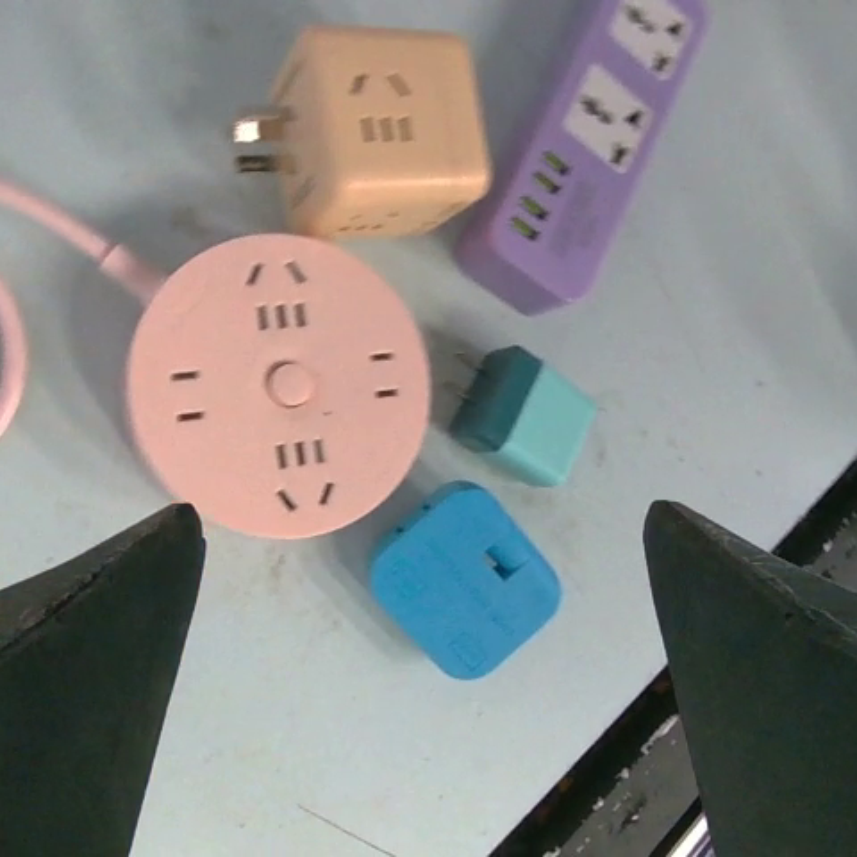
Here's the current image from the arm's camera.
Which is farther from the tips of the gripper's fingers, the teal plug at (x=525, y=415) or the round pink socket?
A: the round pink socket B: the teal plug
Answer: B: the teal plug
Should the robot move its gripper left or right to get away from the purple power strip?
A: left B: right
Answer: A: left
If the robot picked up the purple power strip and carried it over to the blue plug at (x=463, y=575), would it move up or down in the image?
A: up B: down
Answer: B: down
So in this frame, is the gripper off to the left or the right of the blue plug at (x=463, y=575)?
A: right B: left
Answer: B: left
